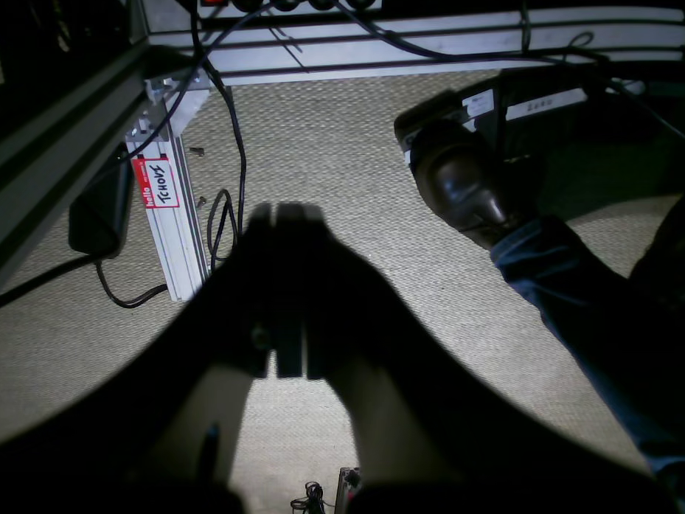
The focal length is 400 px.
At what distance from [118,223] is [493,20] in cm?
57.6

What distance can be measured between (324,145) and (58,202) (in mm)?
413

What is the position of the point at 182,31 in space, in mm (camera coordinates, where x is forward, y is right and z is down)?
(435, -180, -254)

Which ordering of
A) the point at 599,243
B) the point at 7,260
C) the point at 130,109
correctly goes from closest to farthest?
the point at 7,260 < the point at 130,109 < the point at 599,243

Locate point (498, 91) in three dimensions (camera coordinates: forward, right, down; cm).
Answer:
(56.6, 20.6, -22.3)

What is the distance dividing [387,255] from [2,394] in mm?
929

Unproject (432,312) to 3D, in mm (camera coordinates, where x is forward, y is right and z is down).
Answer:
(837, 176, 111)

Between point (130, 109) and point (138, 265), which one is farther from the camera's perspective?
point (138, 265)

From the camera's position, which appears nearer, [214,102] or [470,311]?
[214,102]

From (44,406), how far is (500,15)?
3.835ft

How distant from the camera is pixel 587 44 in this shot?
0.507 meters

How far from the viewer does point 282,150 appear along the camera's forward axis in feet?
1.949

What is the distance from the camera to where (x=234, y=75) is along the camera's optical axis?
1.546 feet

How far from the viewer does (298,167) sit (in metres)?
0.614

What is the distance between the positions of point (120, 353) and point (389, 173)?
66.5 centimetres

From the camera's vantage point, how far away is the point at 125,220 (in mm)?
608

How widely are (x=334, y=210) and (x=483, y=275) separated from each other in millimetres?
321

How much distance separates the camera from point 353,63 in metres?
0.483

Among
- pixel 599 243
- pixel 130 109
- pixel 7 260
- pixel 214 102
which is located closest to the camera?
pixel 7 260

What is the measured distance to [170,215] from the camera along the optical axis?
0.582m

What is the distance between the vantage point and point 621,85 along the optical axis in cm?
54.7

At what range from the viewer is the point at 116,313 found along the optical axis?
750mm
